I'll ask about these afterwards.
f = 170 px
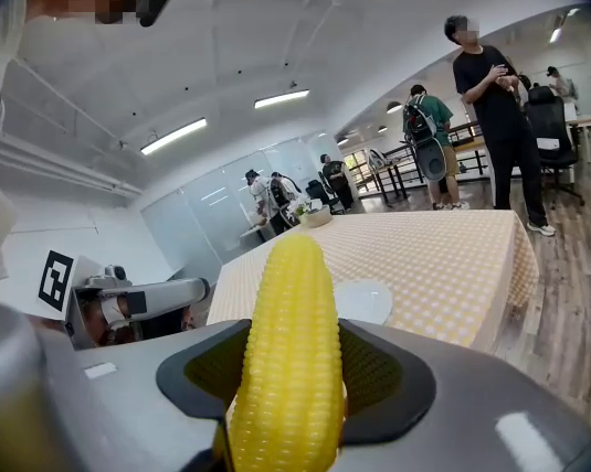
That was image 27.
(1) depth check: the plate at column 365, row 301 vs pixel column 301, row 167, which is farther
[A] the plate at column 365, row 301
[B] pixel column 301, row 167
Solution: B
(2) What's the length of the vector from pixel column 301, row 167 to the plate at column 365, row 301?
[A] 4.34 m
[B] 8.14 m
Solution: A
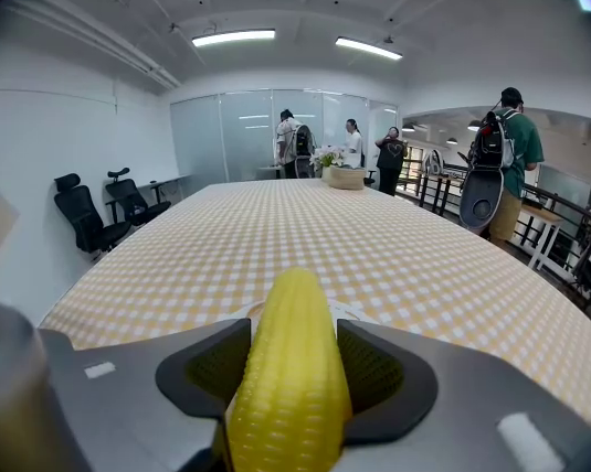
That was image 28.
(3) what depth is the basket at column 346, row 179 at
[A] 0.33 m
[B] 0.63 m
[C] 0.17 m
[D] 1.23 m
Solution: B
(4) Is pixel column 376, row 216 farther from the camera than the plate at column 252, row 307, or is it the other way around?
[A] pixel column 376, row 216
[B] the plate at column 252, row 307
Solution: A
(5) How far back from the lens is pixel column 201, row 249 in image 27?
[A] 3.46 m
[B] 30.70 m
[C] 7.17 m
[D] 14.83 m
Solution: A
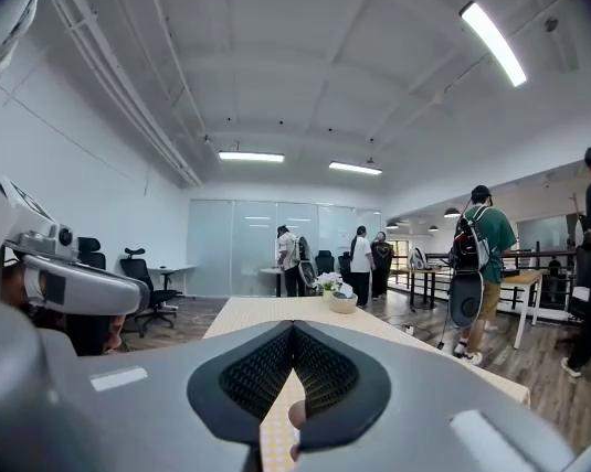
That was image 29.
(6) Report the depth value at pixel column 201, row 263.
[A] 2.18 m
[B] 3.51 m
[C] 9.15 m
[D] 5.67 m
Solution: B
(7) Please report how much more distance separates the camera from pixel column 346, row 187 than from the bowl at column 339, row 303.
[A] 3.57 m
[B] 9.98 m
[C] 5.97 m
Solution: A
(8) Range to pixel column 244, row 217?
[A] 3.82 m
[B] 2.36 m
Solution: A
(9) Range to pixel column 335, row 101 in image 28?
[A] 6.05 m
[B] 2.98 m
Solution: B
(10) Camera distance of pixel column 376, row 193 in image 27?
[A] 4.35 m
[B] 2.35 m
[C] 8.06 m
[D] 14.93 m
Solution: A
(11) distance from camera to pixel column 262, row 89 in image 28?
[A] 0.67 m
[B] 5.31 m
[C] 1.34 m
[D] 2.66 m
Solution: D
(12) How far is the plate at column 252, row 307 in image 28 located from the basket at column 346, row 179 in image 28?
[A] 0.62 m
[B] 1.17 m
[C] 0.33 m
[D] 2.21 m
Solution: A
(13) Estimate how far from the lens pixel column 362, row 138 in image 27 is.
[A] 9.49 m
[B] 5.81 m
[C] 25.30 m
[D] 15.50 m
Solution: B
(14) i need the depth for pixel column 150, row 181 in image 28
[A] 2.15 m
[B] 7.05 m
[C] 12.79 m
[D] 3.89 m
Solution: A
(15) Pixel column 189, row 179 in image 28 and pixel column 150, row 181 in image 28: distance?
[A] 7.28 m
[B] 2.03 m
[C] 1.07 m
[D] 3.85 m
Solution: C
